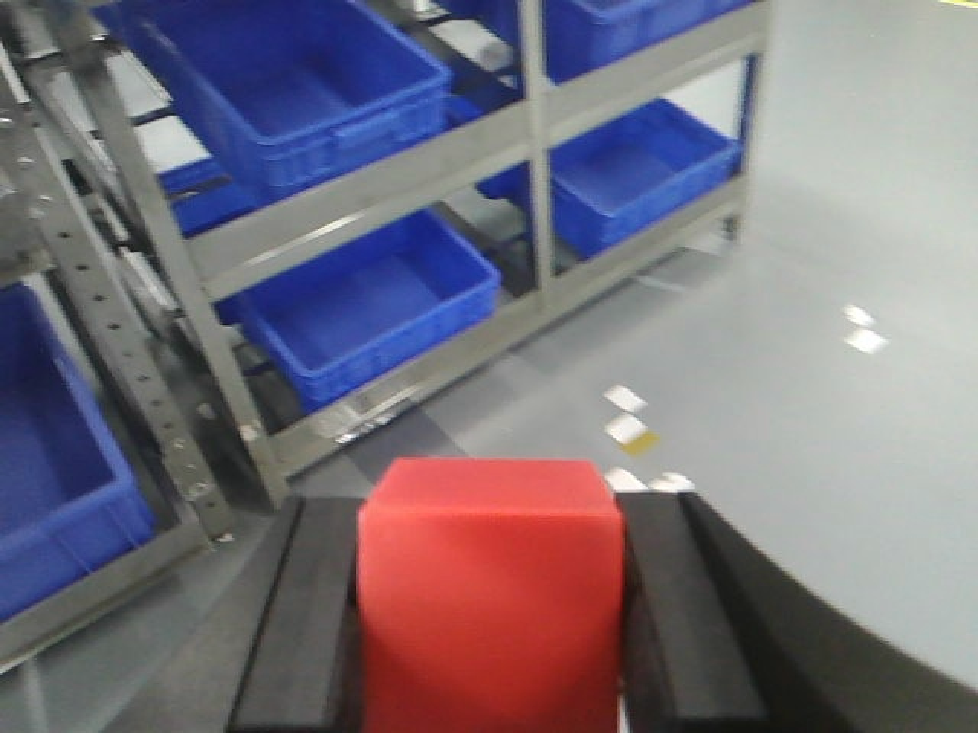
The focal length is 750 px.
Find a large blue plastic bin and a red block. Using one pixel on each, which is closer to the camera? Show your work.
Large blue plastic bin: at (382, 298), depth ≈ 151.8 cm
Red block: at (491, 571), depth ≈ 9.4 cm
Depths: 9.4 < 151.8
Closer: red block
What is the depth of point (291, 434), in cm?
130.7
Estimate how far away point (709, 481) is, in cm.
134.2
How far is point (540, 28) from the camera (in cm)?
121.2
